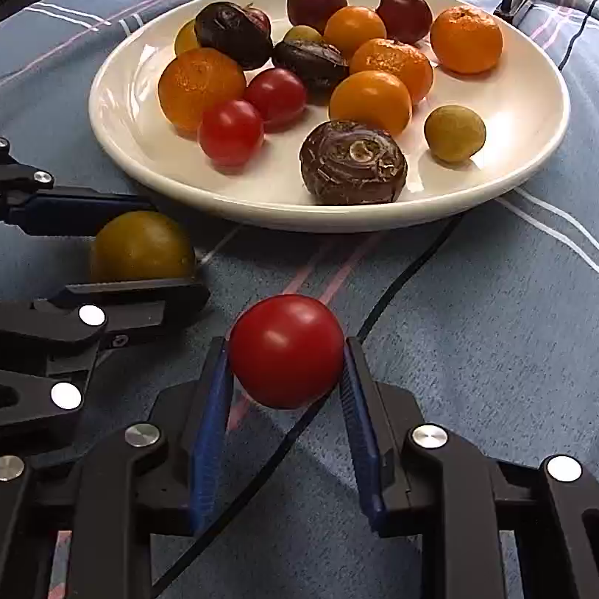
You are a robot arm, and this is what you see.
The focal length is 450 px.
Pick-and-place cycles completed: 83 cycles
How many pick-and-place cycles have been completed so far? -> So far, 83 cycles have been completed.
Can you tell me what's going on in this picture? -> Two black grippers each hold a small round tomato-like fruit in front of a plate of similar colourful fruits on a striped cloth.
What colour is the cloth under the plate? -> The cloth is greyish blue, with pink, white and dark stripes.
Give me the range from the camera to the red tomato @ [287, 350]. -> Around 0.108 meters.
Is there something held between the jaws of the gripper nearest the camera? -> Yes, a small round fruit is held between its jaws.
